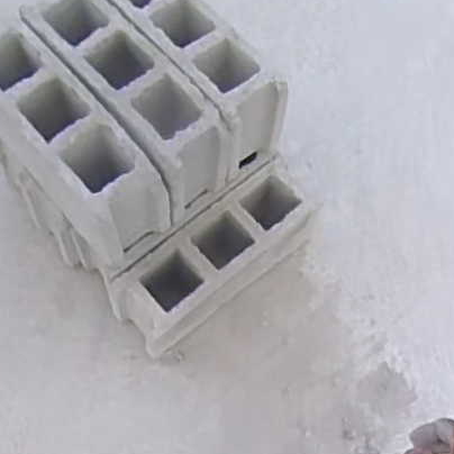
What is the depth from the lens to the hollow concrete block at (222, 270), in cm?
118.1
